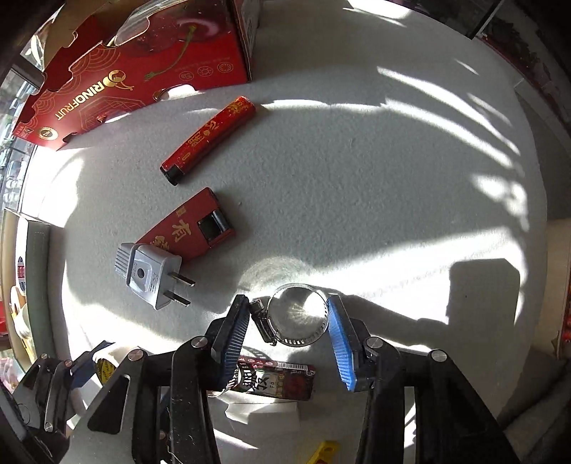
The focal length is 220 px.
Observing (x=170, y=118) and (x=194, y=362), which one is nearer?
(x=194, y=362)

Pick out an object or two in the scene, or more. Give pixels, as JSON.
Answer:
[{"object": "steel hose clamp", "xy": [298, 314]}]

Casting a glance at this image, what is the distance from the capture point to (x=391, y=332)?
0.147 meters

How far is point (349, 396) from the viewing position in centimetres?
14.6

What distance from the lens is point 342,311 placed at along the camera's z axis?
0.332 ft

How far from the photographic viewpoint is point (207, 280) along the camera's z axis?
0.153 meters

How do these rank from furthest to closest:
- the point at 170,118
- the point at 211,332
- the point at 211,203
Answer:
1. the point at 170,118
2. the point at 211,203
3. the point at 211,332

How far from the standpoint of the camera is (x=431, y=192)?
150mm

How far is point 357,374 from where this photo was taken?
0.065 m

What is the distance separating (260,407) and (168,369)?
0.330 feet

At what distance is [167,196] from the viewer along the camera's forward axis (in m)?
0.157

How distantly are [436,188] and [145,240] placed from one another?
0.745 ft

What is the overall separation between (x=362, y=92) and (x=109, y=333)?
1.098ft

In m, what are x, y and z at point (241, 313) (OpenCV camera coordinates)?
(-0.022, 0.034, 0.103)

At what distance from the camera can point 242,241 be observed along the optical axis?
0.153 m

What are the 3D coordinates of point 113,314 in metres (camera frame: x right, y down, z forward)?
(-0.166, 0.067, 0.154)

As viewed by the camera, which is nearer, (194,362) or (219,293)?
(194,362)

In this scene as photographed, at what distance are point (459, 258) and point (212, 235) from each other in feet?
0.649
